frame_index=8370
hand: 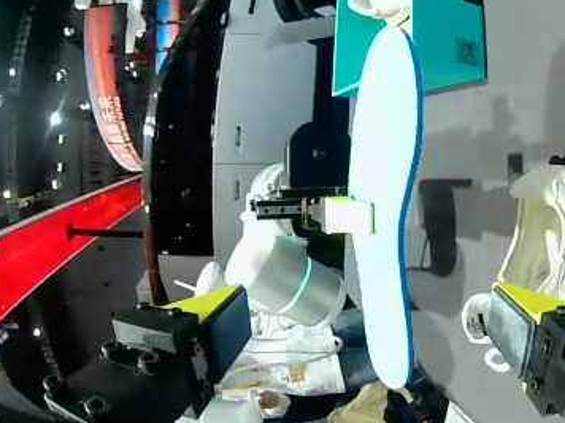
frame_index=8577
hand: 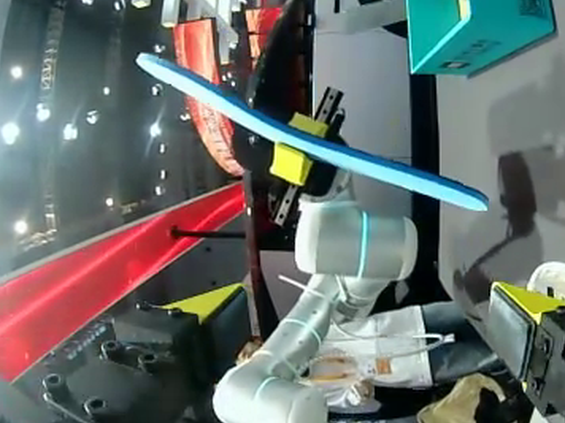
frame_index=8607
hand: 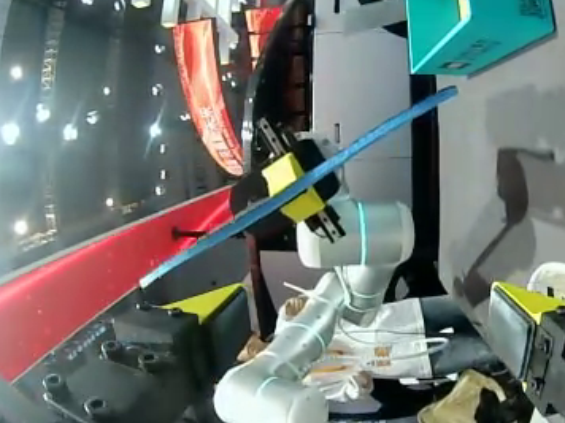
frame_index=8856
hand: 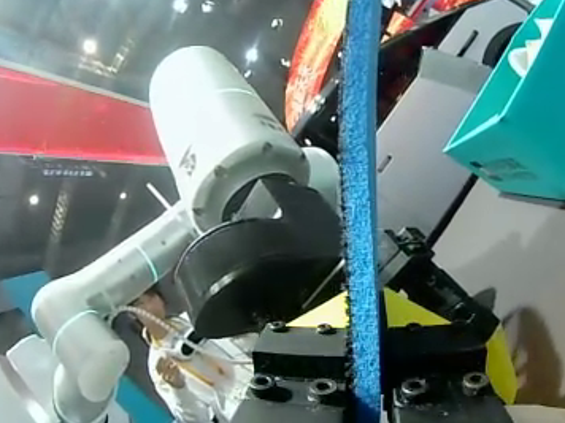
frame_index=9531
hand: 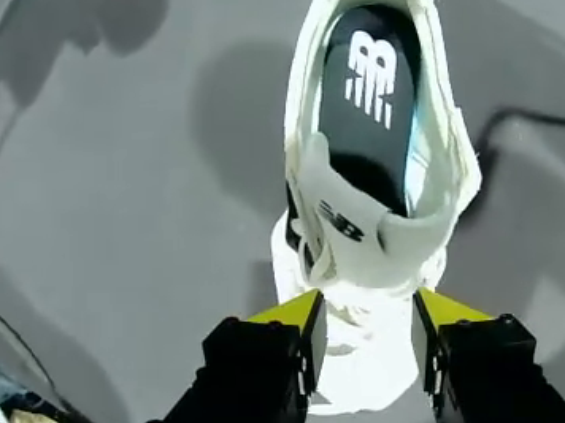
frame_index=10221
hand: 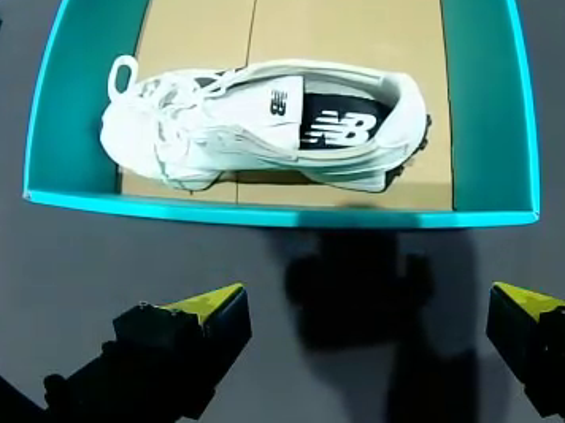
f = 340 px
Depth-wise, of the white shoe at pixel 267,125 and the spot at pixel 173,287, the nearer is the white shoe at pixel 267,125.
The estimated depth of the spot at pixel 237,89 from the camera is 23.1 cm.
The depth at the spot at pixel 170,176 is 28.2 cm.
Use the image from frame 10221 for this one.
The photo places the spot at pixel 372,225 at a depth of 17.5 cm.
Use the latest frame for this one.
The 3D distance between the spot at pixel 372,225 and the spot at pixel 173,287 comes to 24.3 cm.
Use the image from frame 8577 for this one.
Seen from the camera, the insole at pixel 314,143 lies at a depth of 20.5 cm.
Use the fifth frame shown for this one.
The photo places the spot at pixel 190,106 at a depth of 25.1 cm.
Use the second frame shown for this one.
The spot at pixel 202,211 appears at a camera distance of 721.8 cm.
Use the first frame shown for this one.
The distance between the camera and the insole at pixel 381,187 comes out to 20.7 cm.
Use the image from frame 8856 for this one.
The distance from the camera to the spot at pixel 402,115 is 234.0 cm.
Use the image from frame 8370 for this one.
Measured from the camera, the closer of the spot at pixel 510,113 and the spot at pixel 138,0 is the spot at pixel 510,113.
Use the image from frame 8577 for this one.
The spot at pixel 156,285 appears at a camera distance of 629.9 cm.
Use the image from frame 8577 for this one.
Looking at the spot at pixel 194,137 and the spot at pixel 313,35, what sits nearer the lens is the spot at pixel 313,35.
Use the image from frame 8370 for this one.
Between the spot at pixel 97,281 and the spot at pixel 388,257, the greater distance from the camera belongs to the spot at pixel 97,281.
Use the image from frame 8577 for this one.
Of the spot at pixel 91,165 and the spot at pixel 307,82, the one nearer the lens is the spot at pixel 307,82.
